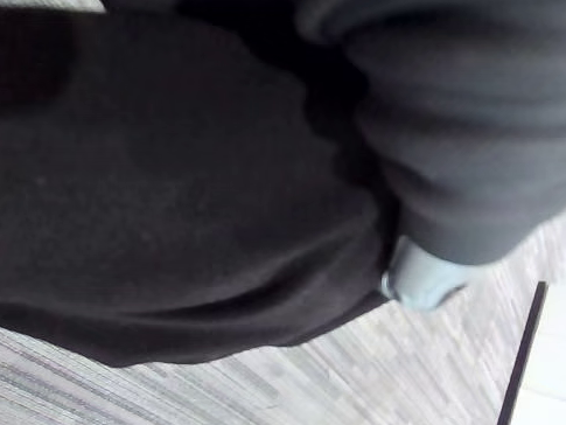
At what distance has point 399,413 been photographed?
1.231m

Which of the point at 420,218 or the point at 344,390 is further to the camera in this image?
the point at 344,390

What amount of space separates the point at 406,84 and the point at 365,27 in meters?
0.011

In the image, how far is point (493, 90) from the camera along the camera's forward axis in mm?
51

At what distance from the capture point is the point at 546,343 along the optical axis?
185.0cm

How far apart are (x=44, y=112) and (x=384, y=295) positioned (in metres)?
0.086

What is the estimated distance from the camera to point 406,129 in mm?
54

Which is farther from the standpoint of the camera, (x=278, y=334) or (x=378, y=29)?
(x=278, y=334)

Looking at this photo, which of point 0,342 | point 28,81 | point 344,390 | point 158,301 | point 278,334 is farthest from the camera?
point 344,390

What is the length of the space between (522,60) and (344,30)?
0.086ft

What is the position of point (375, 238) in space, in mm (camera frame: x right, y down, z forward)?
(22, 6, 81)

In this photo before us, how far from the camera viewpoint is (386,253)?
8.6cm

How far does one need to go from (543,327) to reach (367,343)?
4.910 ft

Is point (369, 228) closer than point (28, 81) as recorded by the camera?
No

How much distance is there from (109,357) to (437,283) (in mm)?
100

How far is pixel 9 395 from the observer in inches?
21.06

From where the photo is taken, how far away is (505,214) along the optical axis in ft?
0.211

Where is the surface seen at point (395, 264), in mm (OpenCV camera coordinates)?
(28, 13, 86)

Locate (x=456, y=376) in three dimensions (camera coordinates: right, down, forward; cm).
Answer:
(81.8, 77.1, 157.7)

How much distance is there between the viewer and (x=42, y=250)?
53 mm

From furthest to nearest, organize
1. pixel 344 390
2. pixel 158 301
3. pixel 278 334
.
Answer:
pixel 344 390
pixel 278 334
pixel 158 301

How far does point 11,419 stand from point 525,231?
28.65 inches

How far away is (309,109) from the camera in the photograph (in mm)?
64
